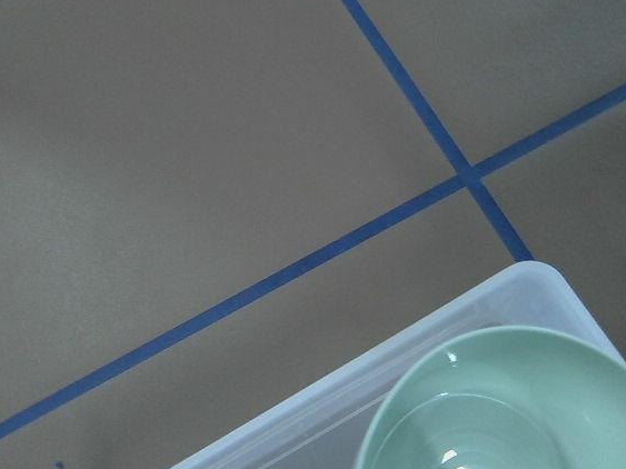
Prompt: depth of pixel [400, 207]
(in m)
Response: 0.332 m

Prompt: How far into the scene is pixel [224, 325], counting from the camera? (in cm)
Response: 33.1 cm

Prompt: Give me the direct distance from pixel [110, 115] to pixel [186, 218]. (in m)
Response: 0.111 m

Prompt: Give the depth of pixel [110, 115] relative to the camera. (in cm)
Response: 39.6 cm

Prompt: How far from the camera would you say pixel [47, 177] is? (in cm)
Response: 39.0 cm

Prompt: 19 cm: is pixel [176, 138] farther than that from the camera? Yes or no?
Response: yes

